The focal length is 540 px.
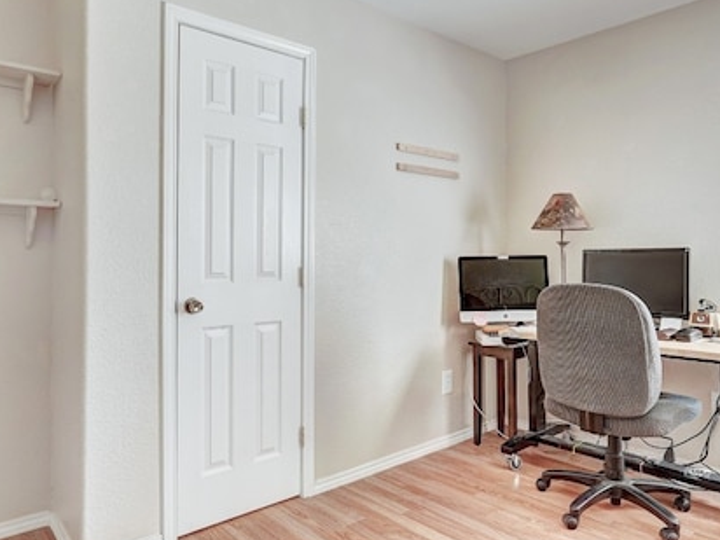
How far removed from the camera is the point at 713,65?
282 centimetres

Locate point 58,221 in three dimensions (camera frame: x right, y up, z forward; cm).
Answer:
(-123, 20, 217)

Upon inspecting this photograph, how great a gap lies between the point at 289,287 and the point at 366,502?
3.49 ft

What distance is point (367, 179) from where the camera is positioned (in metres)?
2.86

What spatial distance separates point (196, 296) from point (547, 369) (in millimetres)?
1564

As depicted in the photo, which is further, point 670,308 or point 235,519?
point 670,308

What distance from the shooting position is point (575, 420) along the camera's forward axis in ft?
7.87

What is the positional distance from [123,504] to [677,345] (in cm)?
238

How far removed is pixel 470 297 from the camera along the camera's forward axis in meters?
3.20

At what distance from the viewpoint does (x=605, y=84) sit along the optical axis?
127 inches

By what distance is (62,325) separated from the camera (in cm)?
212

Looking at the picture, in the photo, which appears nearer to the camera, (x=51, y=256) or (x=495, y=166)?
(x=51, y=256)

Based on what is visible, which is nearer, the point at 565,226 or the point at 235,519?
the point at 235,519

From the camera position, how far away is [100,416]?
6.36 feet

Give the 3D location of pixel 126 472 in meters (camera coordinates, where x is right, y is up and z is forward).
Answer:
(-0.88, -0.76, 2.01)

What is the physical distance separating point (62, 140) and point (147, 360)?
95cm

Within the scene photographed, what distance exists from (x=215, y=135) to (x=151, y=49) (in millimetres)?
399

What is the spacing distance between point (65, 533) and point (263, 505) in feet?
2.59

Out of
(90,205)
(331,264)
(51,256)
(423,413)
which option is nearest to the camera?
(90,205)

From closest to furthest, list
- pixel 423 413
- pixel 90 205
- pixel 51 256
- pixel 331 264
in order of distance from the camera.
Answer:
1. pixel 90 205
2. pixel 51 256
3. pixel 331 264
4. pixel 423 413

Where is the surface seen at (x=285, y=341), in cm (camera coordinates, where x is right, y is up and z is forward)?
(-35, -33, 251)

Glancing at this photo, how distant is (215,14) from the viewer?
7.38 feet

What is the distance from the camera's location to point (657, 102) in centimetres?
302
